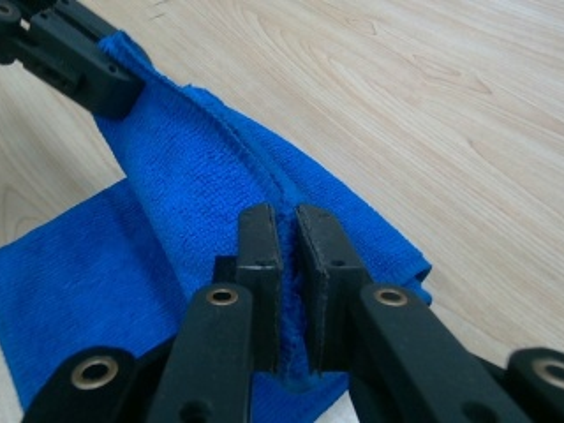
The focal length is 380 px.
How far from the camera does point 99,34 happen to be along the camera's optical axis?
0.444 ft

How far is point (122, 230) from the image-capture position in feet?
0.63

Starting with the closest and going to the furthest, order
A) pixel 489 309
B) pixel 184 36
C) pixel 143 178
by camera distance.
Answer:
pixel 143 178 → pixel 489 309 → pixel 184 36

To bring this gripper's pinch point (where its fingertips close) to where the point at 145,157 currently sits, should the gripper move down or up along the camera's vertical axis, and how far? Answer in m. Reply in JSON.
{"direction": "up", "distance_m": 0.025}

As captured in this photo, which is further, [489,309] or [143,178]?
[489,309]

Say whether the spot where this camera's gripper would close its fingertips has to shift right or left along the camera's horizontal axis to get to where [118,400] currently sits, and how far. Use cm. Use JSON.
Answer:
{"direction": "left", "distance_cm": 2.1}

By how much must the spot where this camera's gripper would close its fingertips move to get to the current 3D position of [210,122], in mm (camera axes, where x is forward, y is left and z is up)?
(10, 22, 35)

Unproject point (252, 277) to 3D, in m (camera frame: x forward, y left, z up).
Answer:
(0.075, 0.006, -0.013)

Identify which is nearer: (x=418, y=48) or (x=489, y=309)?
(x=489, y=309)

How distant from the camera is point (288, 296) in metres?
0.09

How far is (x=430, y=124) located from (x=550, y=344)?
0.450 ft

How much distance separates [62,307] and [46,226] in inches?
1.92

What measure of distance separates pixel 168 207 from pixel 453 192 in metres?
0.16

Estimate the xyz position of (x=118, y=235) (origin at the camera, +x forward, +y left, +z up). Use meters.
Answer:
(0.191, 0.084, -0.012)

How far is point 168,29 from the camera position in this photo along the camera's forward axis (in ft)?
1.04

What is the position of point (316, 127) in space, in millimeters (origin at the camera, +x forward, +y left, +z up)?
(246, -21, 53)

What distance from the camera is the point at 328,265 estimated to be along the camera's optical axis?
76 millimetres

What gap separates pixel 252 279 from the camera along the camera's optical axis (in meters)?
0.07

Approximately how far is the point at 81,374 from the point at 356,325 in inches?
1.81

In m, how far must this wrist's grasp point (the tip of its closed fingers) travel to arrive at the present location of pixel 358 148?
0.14

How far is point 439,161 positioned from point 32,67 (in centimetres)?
20.8

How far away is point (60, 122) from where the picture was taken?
0.816 ft

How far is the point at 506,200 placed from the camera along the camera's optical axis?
0.21m

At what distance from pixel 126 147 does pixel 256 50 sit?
0.625 feet

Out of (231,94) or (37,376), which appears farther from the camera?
(231,94)

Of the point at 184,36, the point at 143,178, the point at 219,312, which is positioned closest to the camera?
the point at 219,312

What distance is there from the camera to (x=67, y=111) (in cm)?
25.5
